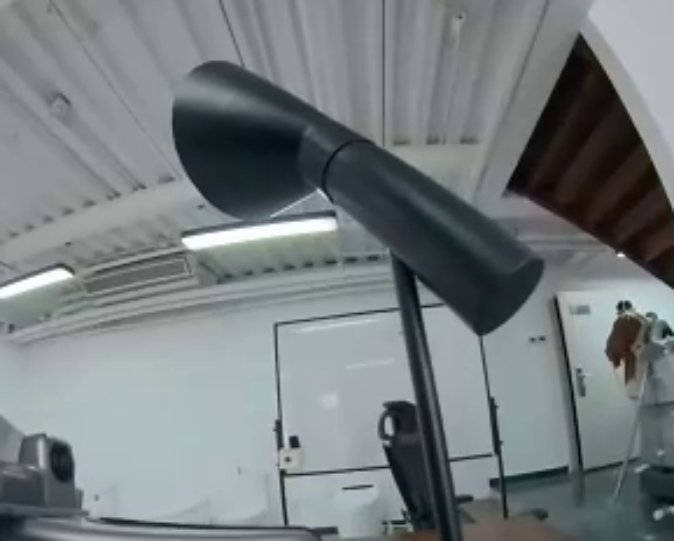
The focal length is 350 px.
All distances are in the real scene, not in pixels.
Any idea how far pixel column 633, row 441 is from pixel column 148, row 308? 4.55 m
Depth-wise, pixel column 141, row 206 or pixel column 595, row 374: which comes first? pixel column 141, row 206
I want to know how far pixel column 661, row 411 is from pixel column 141, row 206. 3.97 m
Depth of pixel column 647, row 413 from the viewer? 1.72 m
Relative to the camera, is pixel column 633, row 441 nearer than pixel column 148, row 308? (yes/no) yes
Of pixel column 661, row 411 and pixel column 383, row 294, which lies nearer to the camera? pixel column 661, row 411
Judging from the image, how far is pixel column 595, row 374 from pixel column 647, row 413? 1.54 m
